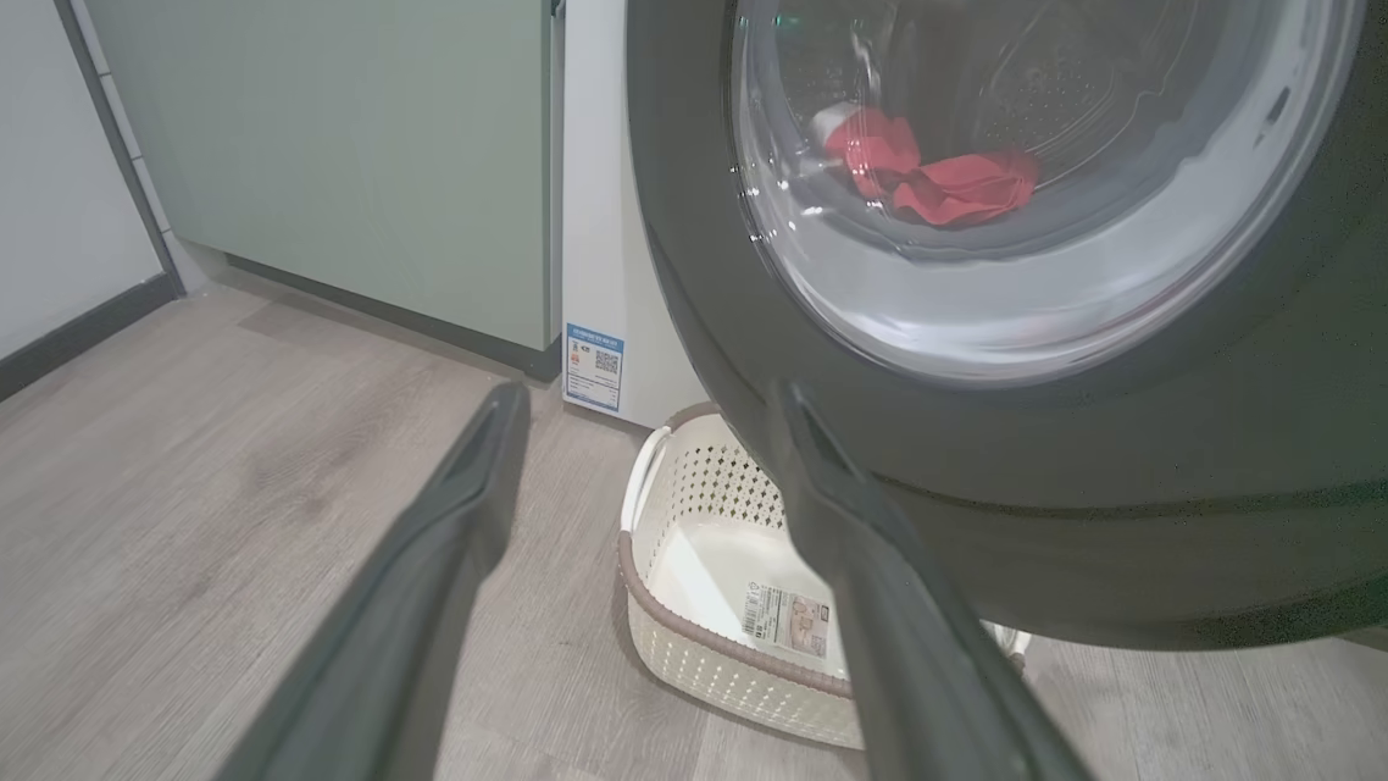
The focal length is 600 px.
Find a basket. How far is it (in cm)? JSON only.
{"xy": [723, 587], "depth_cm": 60.9}
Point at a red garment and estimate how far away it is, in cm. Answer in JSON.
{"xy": [956, 190], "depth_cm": 51.2}
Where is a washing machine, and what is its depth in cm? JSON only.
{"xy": [1038, 132], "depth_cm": 46.7}
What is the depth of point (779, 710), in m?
0.453
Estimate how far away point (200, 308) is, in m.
0.877
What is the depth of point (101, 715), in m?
0.458
